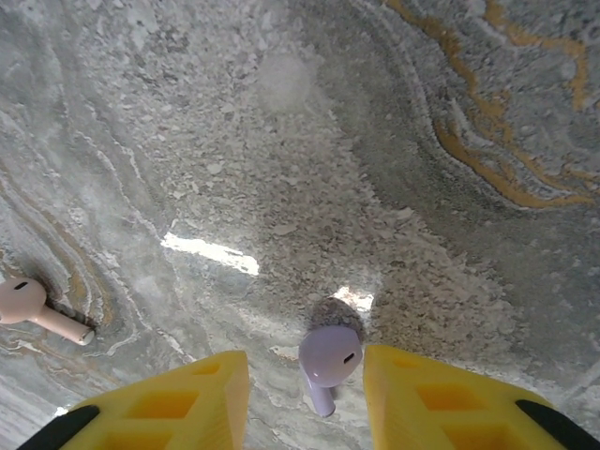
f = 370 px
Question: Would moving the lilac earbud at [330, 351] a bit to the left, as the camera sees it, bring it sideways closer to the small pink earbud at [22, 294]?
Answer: yes

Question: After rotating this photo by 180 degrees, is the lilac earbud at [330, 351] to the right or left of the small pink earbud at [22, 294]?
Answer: left

